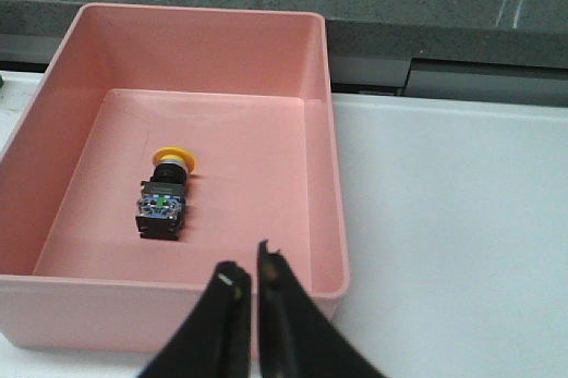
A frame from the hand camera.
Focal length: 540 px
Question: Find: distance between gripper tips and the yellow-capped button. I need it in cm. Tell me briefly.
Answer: Measured from the fingertips, the yellow-capped button is 32.9 centimeters away.

